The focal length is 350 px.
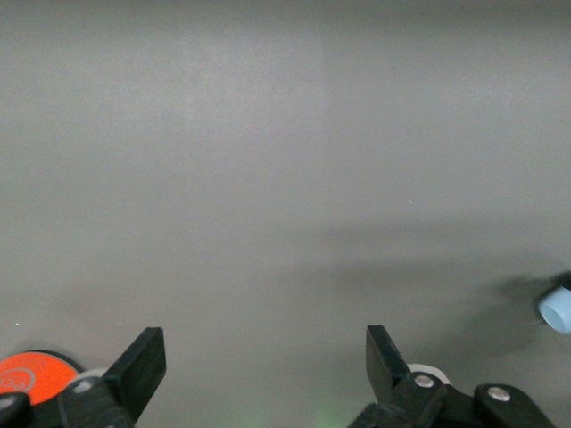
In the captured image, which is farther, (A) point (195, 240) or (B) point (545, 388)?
(B) point (545, 388)

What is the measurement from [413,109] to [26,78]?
59.7 cm

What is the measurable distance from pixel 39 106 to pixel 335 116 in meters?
0.459

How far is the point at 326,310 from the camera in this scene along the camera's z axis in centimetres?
60.6

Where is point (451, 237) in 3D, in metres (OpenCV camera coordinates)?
(0.274, 0.033, 0.581)

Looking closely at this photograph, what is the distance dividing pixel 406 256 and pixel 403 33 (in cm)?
35.1

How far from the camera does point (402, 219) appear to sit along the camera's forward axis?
573 millimetres

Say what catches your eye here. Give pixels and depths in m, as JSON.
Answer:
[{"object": "cup", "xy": [558, 308], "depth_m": 0.565}]

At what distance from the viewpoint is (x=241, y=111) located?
0.536 meters

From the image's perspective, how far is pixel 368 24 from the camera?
51.1 centimetres

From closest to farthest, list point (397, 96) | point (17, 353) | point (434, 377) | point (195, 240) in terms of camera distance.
point (434, 377), point (397, 96), point (195, 240), point (17, 353)

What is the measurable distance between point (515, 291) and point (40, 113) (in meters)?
0.839

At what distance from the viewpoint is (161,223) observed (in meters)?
0.572

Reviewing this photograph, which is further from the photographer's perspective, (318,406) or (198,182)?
(318,406)

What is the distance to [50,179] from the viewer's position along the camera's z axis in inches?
21.87

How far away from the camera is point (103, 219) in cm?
57.0

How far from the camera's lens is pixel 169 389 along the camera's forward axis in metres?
0.637

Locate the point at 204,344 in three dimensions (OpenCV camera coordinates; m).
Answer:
(-0.150, 0.227, 0.618)
